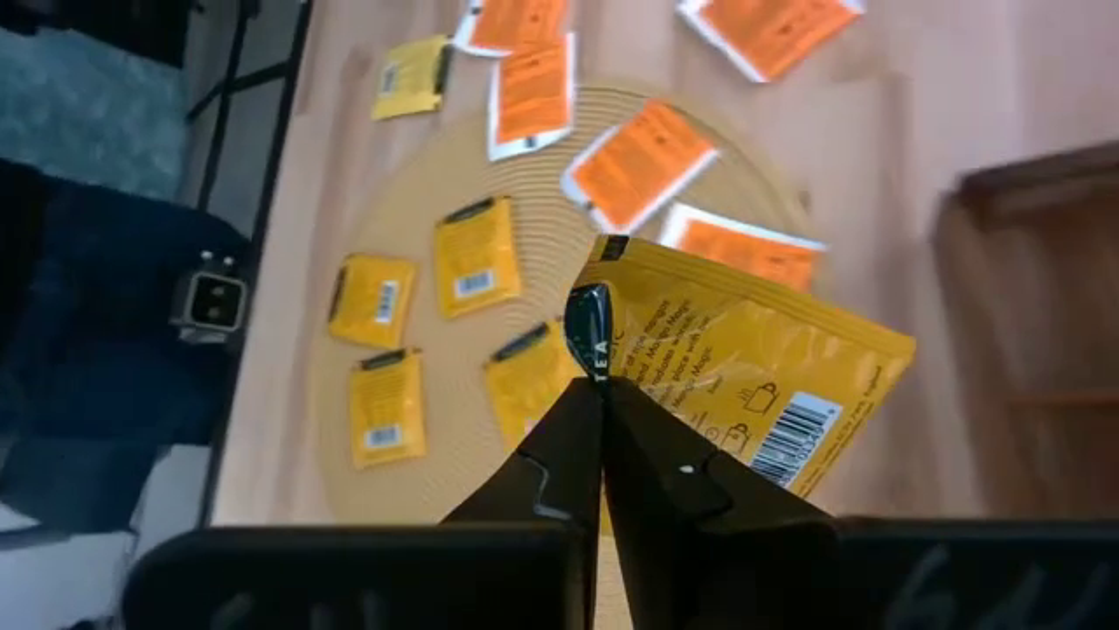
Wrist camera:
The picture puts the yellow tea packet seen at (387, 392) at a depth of 396 millimeters.
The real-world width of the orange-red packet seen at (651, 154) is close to 76 millimeters.
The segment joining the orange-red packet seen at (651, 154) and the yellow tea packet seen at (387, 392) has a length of 238 millimeters.
